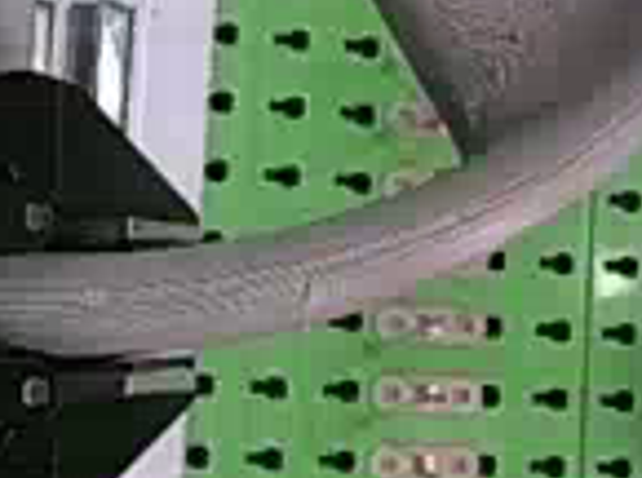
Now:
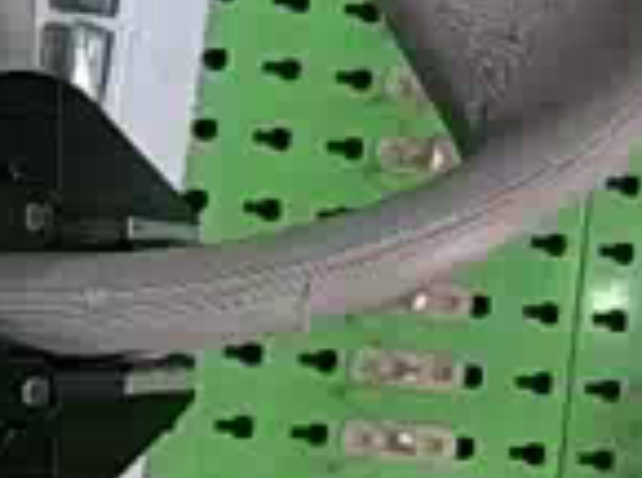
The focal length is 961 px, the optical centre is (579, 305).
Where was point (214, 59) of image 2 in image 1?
[227, 34]
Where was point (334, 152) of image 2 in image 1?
[347, 119]
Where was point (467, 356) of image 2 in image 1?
[486, 308]
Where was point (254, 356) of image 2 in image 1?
hidden
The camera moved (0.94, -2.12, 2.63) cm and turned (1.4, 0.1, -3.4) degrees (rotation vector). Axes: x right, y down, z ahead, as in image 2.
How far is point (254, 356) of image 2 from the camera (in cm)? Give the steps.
Same point in image 1: hidden, so can't triangulate
Depth by eye ≈ 65.7 cm
